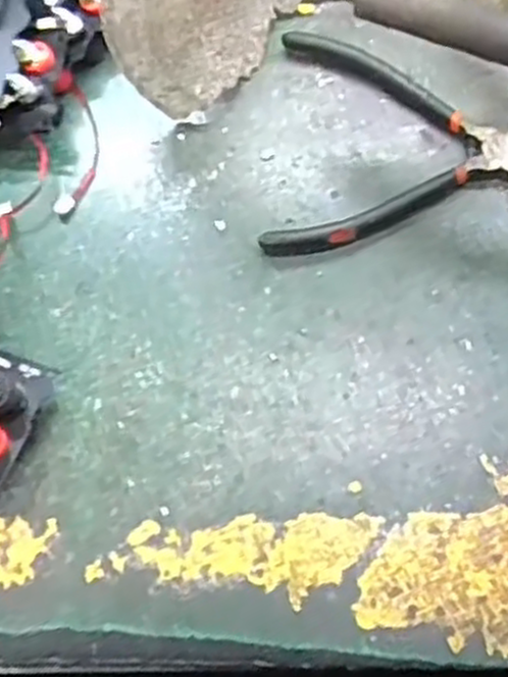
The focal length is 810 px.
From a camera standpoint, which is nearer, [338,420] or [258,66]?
[338,420]

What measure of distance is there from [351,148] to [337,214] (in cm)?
3.8

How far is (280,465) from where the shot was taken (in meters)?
0.36

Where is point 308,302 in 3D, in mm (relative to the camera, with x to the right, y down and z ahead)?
(26, -17, 377)

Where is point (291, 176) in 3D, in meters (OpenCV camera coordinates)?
(0.018, -0.080, 0.394)

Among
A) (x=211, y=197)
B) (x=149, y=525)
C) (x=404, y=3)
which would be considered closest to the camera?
(x=404, y=3)

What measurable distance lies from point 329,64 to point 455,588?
259 mm

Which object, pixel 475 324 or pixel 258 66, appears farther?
pixel 258 66

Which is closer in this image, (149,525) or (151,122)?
(149,525)

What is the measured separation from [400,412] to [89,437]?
0.14m

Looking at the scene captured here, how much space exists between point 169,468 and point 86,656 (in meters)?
0.08

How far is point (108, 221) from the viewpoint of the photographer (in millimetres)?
397

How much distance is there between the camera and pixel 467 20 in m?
0.31

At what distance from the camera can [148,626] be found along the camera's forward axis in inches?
13.72

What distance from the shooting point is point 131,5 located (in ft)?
1.06

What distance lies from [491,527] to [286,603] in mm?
90

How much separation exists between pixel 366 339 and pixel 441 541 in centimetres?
9.2

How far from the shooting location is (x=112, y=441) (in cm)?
37.1

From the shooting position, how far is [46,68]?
1.303 feet

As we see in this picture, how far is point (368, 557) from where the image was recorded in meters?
0.35

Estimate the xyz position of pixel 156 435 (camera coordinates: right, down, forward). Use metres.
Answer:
(-0.042, 0.042, 0.370)

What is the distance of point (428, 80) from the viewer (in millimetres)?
400

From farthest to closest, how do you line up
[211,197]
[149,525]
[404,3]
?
1. [211,197]
2. [149,525]
3. [404,3]
